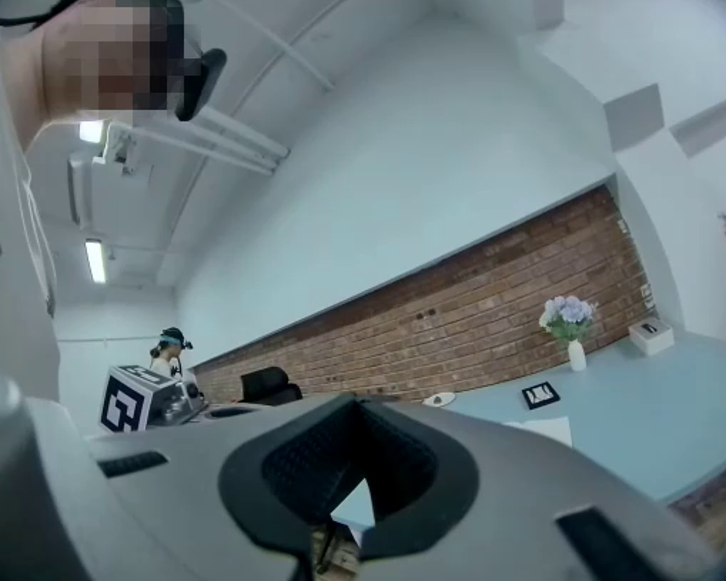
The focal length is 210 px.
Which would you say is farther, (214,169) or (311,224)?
(214,169)

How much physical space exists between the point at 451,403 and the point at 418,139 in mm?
1313

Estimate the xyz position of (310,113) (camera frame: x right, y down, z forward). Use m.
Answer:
(-0.416, -1.428, 1.406)

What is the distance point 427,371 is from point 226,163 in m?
2.436

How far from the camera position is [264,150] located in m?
1.507

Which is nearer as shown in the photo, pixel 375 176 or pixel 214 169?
pixel 375 176

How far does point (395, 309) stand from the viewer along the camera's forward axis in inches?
46.87

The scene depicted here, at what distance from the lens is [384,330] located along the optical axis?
1.226m

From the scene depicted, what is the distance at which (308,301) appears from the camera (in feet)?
4.466

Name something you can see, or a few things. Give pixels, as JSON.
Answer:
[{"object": "desk", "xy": [668, 403]}]

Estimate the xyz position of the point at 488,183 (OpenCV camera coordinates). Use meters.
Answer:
(0.549, -0.462, 0.805)

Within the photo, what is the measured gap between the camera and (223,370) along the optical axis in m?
2.453

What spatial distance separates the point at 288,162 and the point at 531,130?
1.614m

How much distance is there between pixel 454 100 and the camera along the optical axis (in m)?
0.843

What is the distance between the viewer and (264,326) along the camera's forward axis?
1.642 m

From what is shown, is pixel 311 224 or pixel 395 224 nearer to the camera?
pixel 395 224

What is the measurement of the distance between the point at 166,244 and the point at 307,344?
2.810 metres

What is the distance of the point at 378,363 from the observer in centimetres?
124.5
